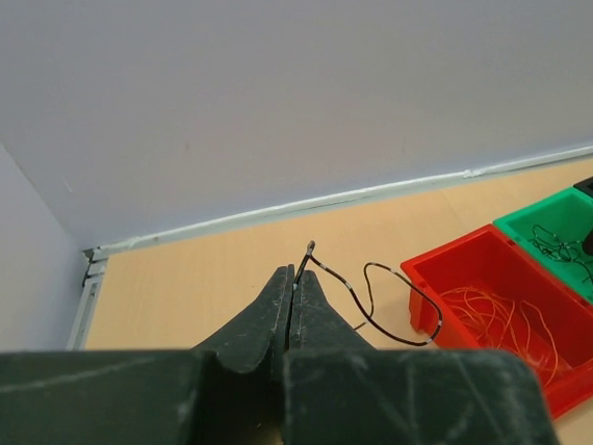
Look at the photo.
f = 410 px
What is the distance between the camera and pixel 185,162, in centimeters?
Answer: About 56.5 centimeters.
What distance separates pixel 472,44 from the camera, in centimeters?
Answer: About 51.3 centimeters.
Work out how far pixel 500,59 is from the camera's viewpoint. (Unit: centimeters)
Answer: Maybe 53.1 centimeters.
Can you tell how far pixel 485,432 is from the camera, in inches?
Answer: The depth is 1.2 inches.
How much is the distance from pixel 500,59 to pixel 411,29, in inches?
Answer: It comes to 5.5 inches.
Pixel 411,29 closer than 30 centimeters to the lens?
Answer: no
